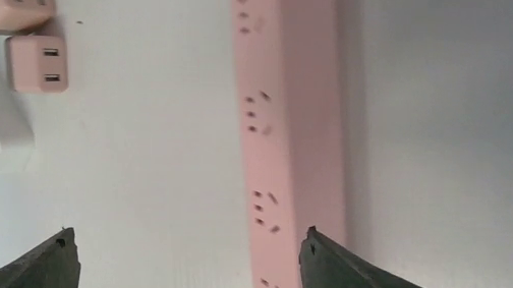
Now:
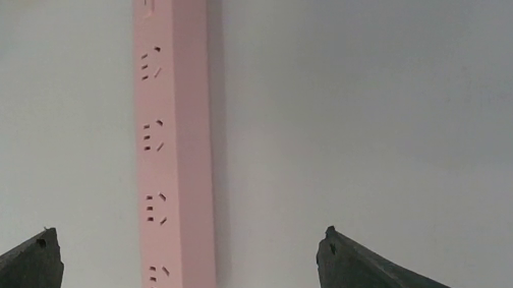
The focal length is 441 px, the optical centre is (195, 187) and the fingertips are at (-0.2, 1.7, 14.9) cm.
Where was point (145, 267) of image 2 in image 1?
[257, 277]
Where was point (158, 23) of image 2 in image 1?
out of view
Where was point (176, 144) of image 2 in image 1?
[286, 125]
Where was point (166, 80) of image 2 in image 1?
[272, 34]
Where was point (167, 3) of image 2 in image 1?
out of view
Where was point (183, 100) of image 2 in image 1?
[295, 60]
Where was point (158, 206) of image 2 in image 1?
[267, 207]
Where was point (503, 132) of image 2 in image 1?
out of view
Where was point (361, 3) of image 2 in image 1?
out of view
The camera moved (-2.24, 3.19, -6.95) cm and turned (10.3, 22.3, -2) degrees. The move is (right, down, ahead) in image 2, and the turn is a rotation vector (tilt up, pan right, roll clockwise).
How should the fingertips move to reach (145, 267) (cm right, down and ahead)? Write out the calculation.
Match in image 1: (257, 277)
Lens distortion: small
With the camera's turn undone = (257, 277) rotated by (-10.3, -22.3, 2) degrees = (76, 367)
Shift in y = 367 - 267 = 100 px
Pixels from centre = 367 - 187 = 180 px
Depth = (focal length * move down - pixels from centre * move ahead) / shift = (441 * 3.19 - 180 * (-6.95)) / 100 = (1406.79 - (-1251)) / 100 = 2657.79 / 100 = 26.6 cm
Right of the camera = (x - centre x) * depth / focal length = (145 - 195) * 26.6 / 441 = -3.0 cm
Down from the camera = (y - centre y) * depth / focal length = (267 - 187) * 26.6 / 441 = 4.8 cm
From the fingertips = (right, down, depth) - fingertips = (-3.0, 4.8, 26.6) - (-0.2, 1.7, 14.9) = (-2.8, 3.1, 11.7) cm
Would the fingertips close on that exact spot? no
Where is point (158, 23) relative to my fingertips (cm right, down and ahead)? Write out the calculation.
Match in image 1: out of view, so can't triangulate
Estimated depth: about 25.3 cm
Right of the camera = (x - centre x) * depth / focal length = (158 - 195) * 25.3 / 441 = -2.1 cm
Down from the camera = (y - centre y) * depth / focal length = (23 - 187) * 25.3 / 441 = -9.4 cm
From the fingertips = (right, down, depth) - fingertips = (-2.1, -9.4, 25.3) - (-0.2, 1.7, 14.9) = (-1.9, -11.1, 10.4) cm
Would the fingertips close on that exact spot? no
